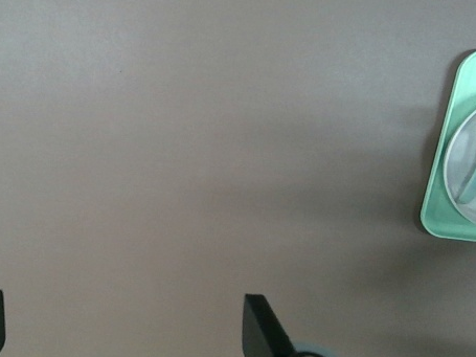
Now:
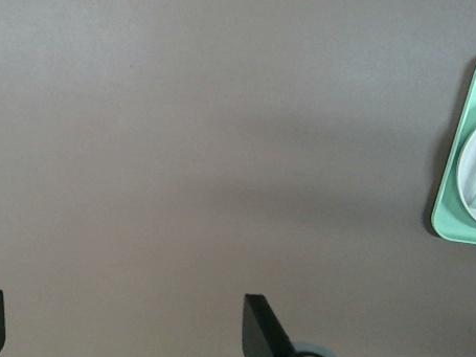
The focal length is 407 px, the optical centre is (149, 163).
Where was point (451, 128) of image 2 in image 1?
[437, 125]
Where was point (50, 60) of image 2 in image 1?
[42, 67]
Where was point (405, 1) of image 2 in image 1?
[387, 2]
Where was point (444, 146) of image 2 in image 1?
[430, 143]
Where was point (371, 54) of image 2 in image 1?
[356, 55]
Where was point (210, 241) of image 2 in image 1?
[203, 242]
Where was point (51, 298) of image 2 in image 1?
[48, 302]
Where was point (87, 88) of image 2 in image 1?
[78, 94]
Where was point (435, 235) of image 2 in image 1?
[425, 232]
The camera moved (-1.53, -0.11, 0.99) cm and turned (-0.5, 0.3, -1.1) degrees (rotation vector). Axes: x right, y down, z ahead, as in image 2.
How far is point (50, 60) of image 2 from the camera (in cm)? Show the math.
Match in image 1: (42, 67)
Lens distortion: small
With the camera's turn undone = (42, 67) rotated by (0.5, -0.3, 1.1) degrees = (41, 61)
Parallax in x = 41 − 50 = -9 px, too small to triangulate
Depth ≈ 56.9 cm
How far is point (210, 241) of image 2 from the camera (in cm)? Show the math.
Match in image 1: (203, 242)
Lens distortion: small
With the camera's turn undone = (203, 242) rotated by (0.5, -0.3, 1.1) degrees = (199, 239)
Parallax in x = 199 − 210 = -11 px
Pixels from centre = 199 − 149 = 50 px
Depth = (focal length × move right − pixels from centre × move ahead) / parallax = (407 × (-1.53) − 50 × 0.99) / (-11) = (-622.71 − 49.5) / (-11) = -672.21 / (-11) = 61.1 cm
